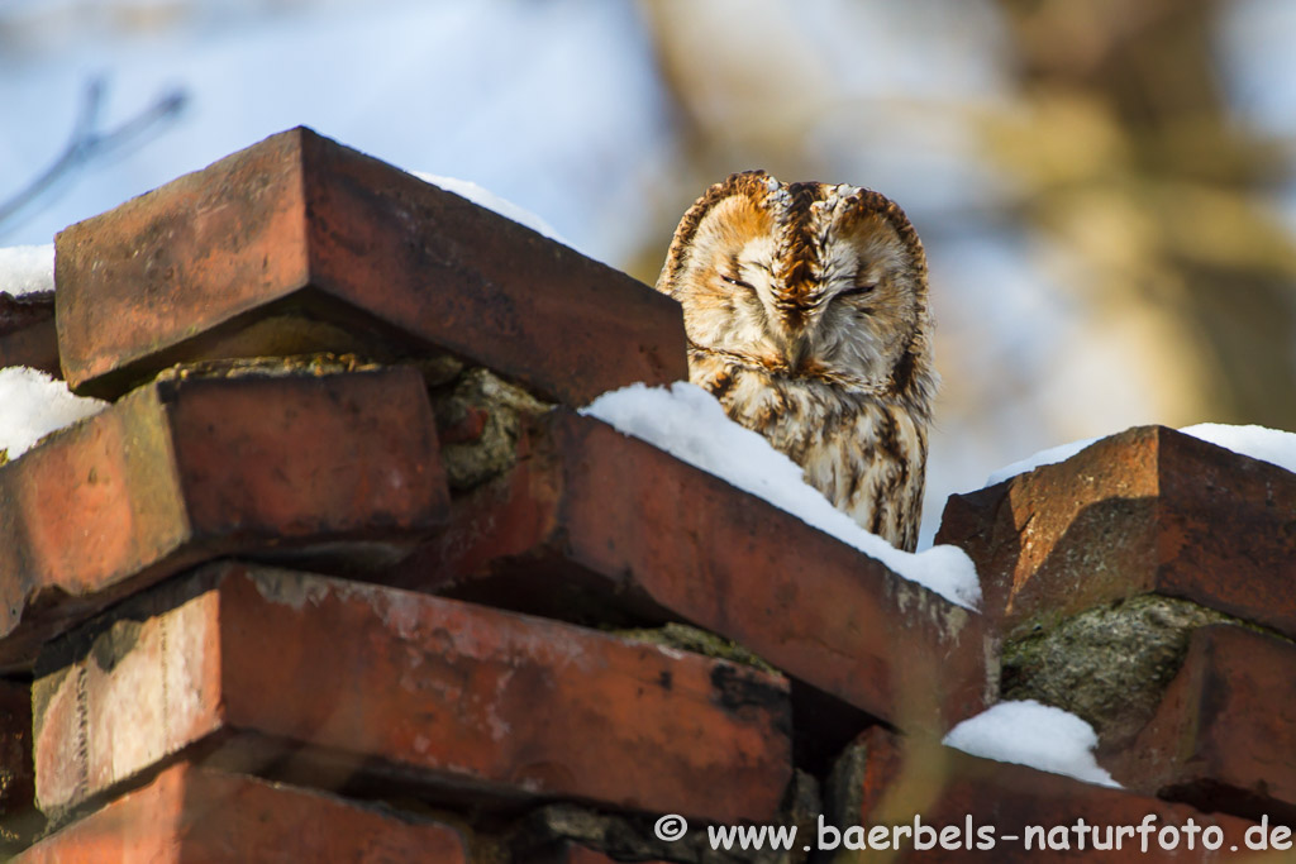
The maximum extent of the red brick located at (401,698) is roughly 27.0 centimetres.
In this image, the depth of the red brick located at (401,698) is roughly 95.6 centimetres.
